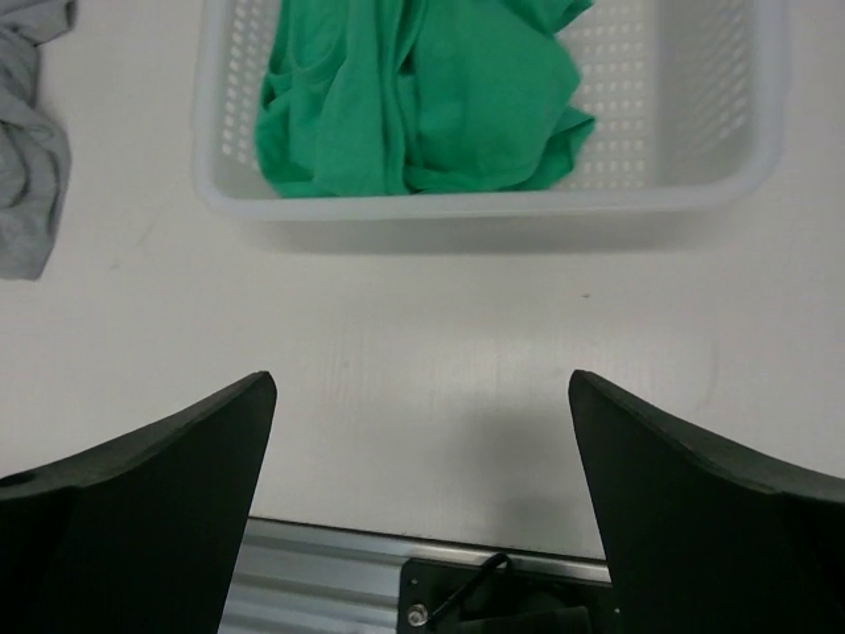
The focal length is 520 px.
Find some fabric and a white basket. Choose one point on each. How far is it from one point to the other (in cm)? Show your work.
Fabric: pixel (412, 95), depth ≈ 30.8 cm
White basket: pixel (684, 85), depth ≈ 35.0 cm
Offset in the image plane ≈ 18.8 cm
Depth offset = 35.0 - 30.8 = 4.2 cm
Straight-line distance = sqrt(offset in the image plane^2 + depth offset^2) = sqrt(18.8^2 + 4.2^2) = 19.3 cm
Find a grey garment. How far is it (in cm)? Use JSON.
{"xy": [33, 144], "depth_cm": 47.3}
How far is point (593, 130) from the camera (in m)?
0.385
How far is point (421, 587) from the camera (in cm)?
36.5
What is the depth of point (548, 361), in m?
0.373
